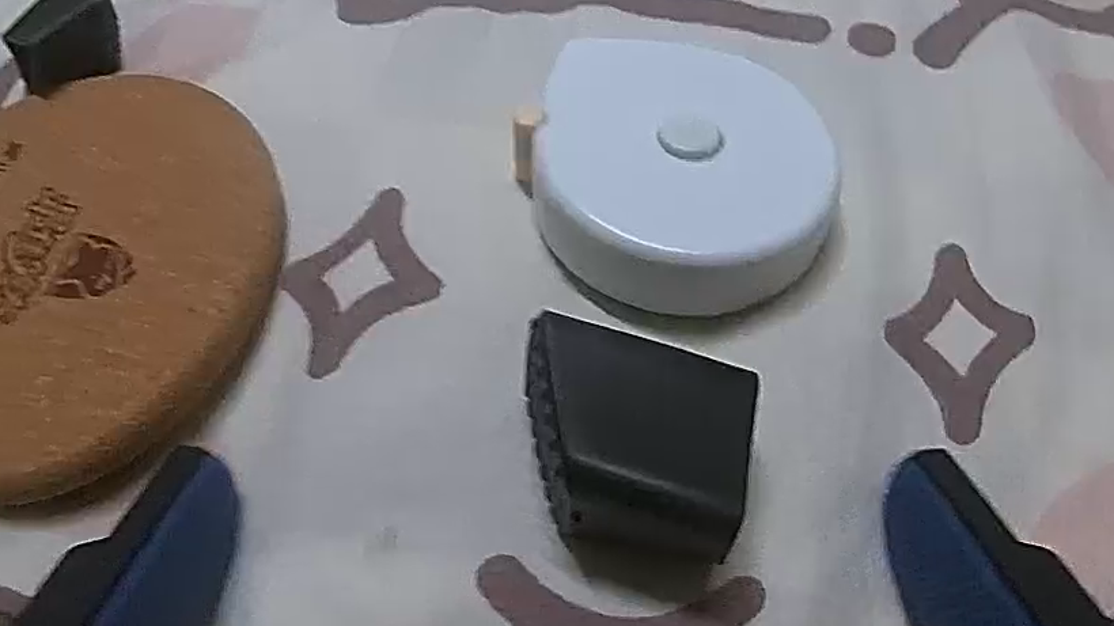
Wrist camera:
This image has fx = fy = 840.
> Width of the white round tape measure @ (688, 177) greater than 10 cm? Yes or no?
no
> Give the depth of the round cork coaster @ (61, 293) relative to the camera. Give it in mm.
approx. 121 mm
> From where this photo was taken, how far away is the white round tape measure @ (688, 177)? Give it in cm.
approx. 13.0 cm
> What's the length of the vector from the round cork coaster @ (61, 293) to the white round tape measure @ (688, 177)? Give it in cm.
approx. 10.5 cm
